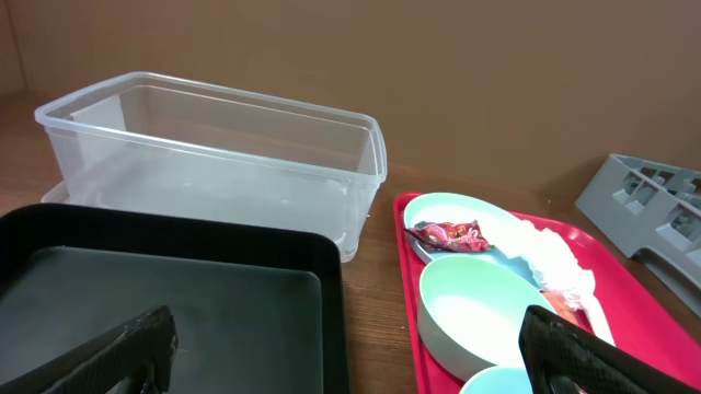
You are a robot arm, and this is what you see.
> How far are the tips of the gripper jaws from the pale green bowl @ (478, 297)? Use a full sentence.
From the fingertips, the distance to the pale green bowl @ (478, 297) comes to 28 centimeters.
> How far are the tips of the gripper jaws from the red tray @ (651, 337)? Use a full sentence.
From the fingertips, the distance to the red tray @ (651, 337) comes to 43 centimeters.
